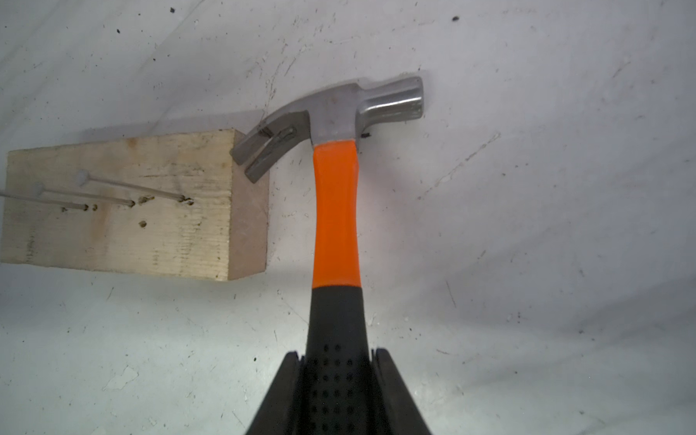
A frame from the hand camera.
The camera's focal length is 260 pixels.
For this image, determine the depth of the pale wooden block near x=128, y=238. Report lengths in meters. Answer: About 0.155 meters.
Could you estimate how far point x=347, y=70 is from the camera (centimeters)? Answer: About 17.1 centimeters from the camera.
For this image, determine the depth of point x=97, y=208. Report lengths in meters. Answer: I'd say 0.163 meters.
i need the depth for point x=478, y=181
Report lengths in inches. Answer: Somewhere near 5.9 inches.
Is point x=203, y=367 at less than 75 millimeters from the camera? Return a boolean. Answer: false
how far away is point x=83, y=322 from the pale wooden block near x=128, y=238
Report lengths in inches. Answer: Estimated: 5.0 inches.
